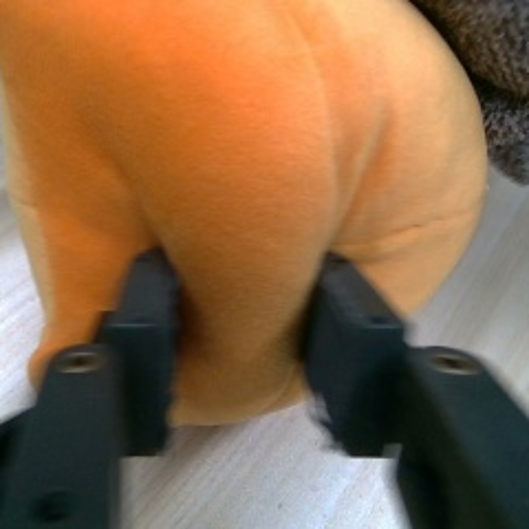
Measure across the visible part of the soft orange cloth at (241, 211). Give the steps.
Actual size ≈ 9.8 cm
Edges: (16, 211), (477, 211)
Apparent size = 477 - 16 = 461 px
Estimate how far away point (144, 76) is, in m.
0.074
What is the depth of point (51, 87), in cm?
7.9
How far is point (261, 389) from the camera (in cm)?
10.0
